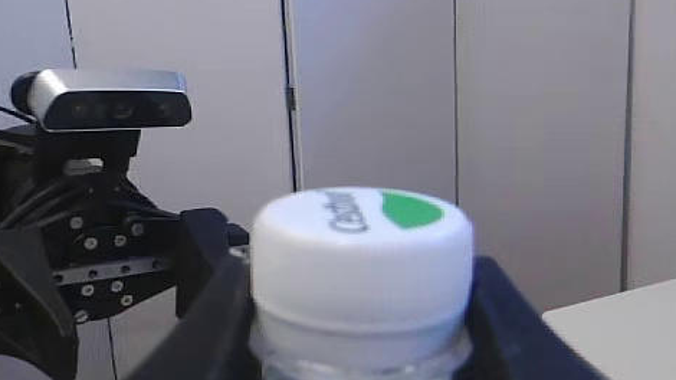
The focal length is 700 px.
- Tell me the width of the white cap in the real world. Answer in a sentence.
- The span of the white cap from edge to edge is 3.0 cm.
